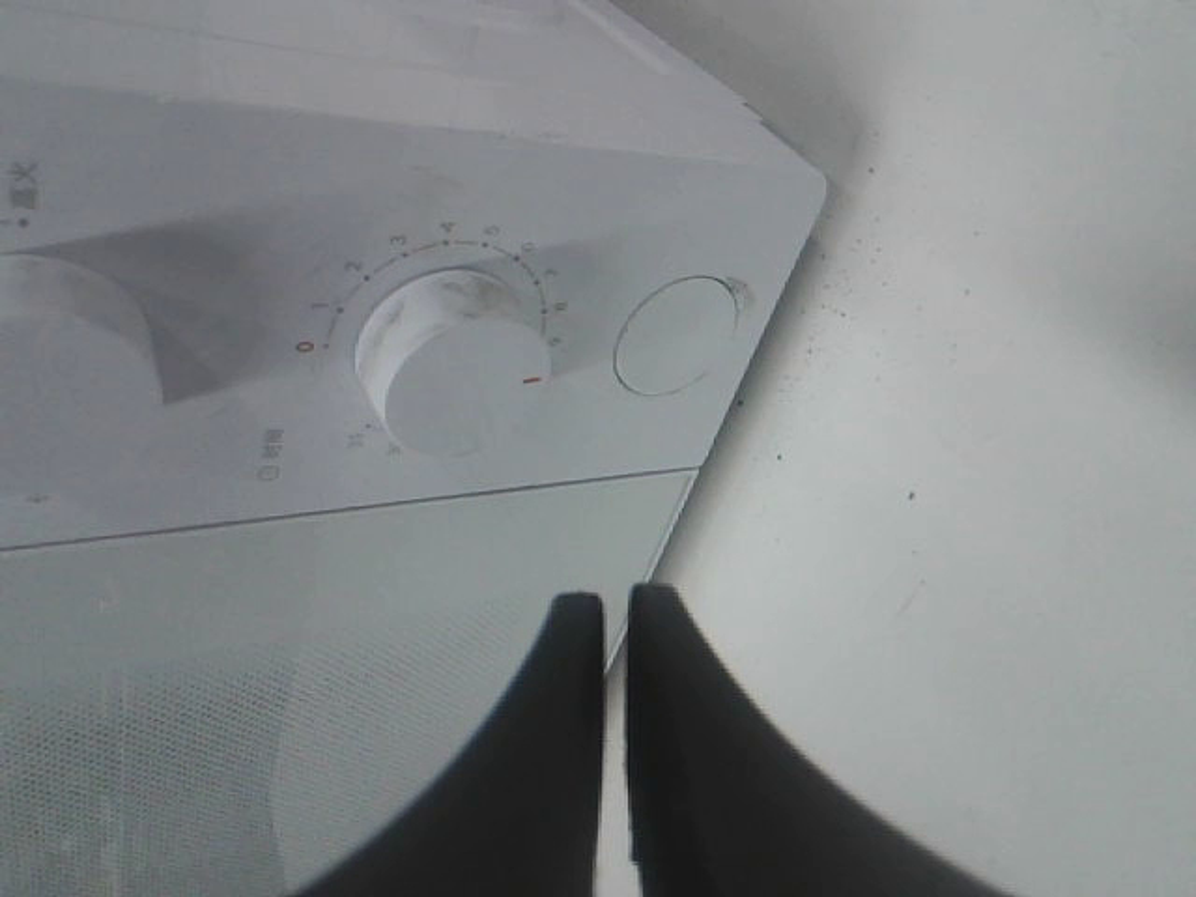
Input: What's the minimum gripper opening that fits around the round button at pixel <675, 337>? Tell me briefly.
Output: The round button at pixel <675, 337> measures 3.4 centimeters across.
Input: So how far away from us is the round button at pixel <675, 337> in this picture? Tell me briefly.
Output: The round button at pixel <675, 337> is at a depth of 22.5 centimeters.
